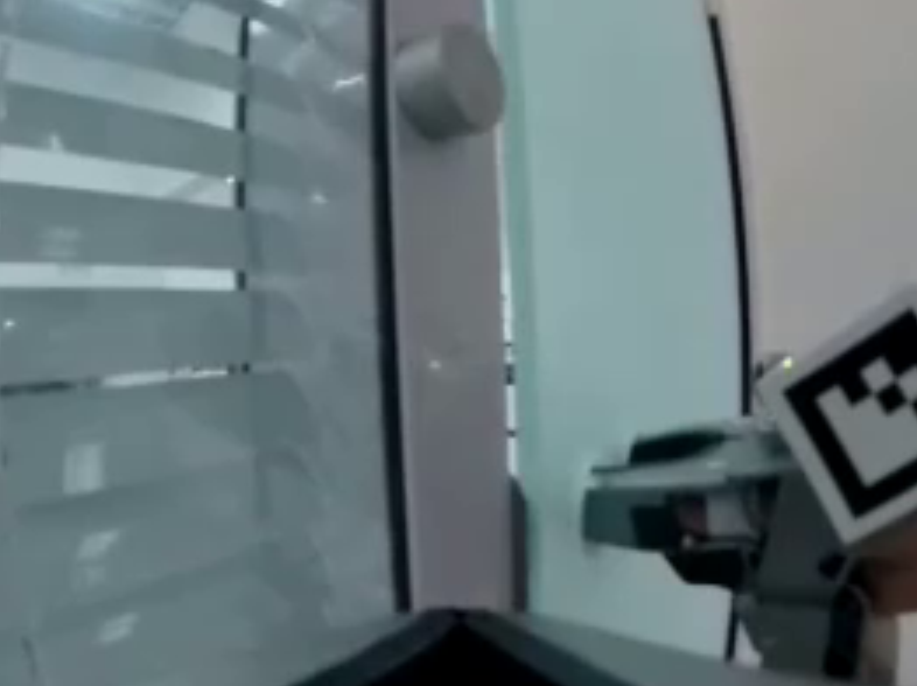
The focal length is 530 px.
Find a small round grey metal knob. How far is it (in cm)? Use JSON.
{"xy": [456, 110], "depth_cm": 12.1}
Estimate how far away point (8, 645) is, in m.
0.07
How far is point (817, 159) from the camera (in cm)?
89.2
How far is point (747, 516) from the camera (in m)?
0.20
